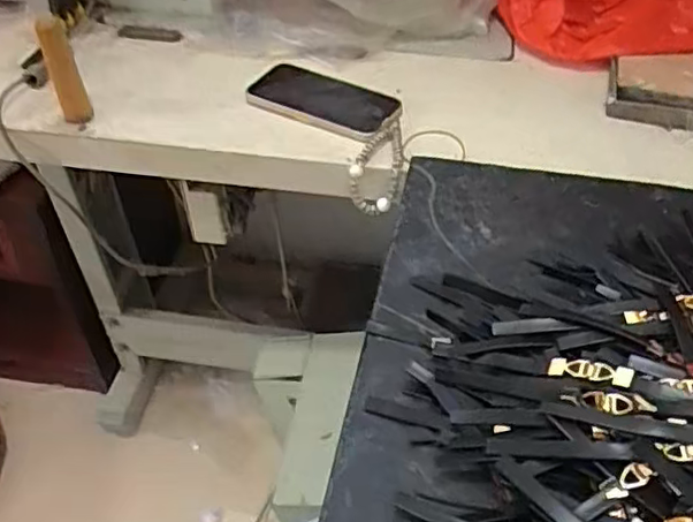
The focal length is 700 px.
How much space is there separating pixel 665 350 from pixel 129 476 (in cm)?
113.4

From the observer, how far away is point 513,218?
58.1cm

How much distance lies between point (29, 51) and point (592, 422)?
0.708 m

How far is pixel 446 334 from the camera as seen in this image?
1.600 feet

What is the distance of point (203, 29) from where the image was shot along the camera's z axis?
85.6cm

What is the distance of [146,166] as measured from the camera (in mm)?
719

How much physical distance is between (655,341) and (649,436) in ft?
0.232

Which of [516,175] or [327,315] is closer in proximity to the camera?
[516,175]

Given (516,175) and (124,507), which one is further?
(124,507)

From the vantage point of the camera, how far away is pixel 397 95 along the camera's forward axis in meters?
0.755

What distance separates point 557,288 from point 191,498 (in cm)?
97.3

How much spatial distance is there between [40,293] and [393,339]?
880 millimetres

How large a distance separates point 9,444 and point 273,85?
94.3 cm

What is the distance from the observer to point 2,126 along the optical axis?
0.727 meters

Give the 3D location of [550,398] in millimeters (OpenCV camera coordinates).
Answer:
(121, 81, 407)

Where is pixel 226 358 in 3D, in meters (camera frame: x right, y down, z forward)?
(-0.208, 0.170, 1.234)

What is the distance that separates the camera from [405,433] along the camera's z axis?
44.6cm

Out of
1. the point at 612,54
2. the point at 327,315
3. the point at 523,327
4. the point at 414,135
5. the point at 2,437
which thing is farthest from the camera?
the point at 327,315

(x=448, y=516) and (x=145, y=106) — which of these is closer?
(x=448, y=516)

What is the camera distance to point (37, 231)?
1.123 m

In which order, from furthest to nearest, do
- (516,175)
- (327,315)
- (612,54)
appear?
1. (327,315)
2. (612,54)
3. (516,175)

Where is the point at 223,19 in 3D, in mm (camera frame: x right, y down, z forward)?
(-143, -285, 832)

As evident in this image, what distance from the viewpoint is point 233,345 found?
1202 mm
